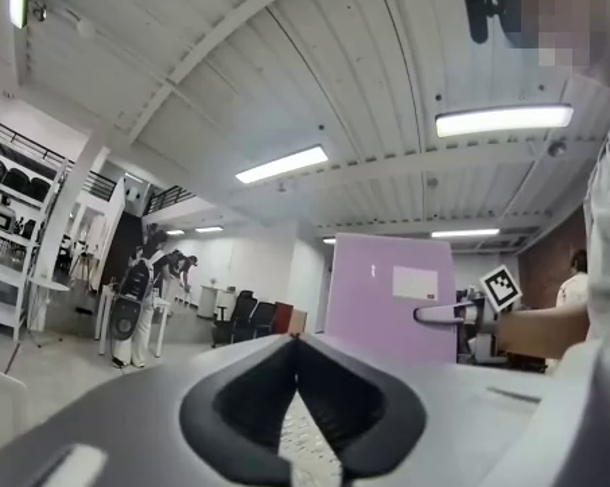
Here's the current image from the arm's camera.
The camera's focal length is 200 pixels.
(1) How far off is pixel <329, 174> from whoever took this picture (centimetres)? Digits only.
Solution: 268
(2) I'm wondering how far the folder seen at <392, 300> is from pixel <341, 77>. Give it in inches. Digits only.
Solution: 72
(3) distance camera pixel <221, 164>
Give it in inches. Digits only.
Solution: 111
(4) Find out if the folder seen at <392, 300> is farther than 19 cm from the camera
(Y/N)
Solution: Y
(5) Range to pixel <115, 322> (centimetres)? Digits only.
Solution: 148
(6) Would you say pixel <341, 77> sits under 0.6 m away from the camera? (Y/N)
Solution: N
